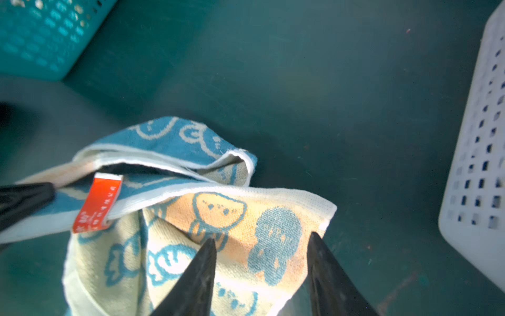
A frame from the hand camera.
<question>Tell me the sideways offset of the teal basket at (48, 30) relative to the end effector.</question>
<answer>228 millimeters to the left</answer>
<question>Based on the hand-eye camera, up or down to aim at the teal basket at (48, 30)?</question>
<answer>Up</answer>
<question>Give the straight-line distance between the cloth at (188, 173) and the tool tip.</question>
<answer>Approximately 83 millimeters</answer>
